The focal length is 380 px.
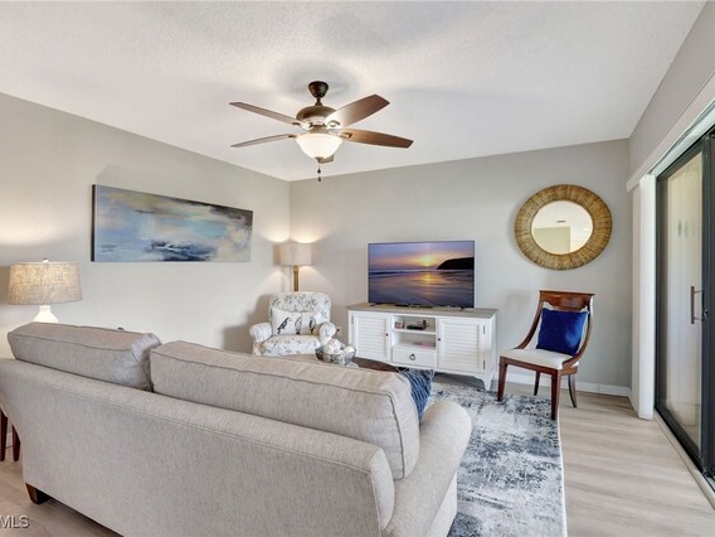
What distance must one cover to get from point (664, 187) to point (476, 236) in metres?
1.60

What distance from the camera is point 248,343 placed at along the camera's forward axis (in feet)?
15.0

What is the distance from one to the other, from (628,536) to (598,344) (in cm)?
228

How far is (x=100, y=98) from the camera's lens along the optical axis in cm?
260

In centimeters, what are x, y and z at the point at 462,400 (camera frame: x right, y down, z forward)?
(92, 116, 337)

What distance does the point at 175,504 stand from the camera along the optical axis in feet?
4.22

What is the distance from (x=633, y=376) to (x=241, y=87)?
386 cm

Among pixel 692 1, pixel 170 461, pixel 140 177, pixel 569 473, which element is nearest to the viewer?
pixel 170 461

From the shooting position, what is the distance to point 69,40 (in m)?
1.93

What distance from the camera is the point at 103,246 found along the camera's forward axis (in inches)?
121

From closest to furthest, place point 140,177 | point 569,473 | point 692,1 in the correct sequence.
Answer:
point 692,1 → point 569,473 → point 140,177

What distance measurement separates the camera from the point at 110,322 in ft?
10.2

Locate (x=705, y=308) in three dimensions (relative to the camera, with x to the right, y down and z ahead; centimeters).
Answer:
(193, 22, 218)

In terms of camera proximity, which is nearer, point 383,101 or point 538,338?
point 383,101

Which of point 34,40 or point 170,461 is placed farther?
point 34,40

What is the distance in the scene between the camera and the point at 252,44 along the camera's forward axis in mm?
1992

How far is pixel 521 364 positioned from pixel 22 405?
3232 millimetres

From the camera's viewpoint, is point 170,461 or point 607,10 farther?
point 607,10

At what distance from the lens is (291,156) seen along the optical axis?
402cm

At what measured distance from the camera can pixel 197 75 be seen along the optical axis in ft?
7.51

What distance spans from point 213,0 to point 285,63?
1.79 feet

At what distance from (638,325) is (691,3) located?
229 cm

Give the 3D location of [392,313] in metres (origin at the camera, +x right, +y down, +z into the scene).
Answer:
(0.36, 0.48, 4.08)
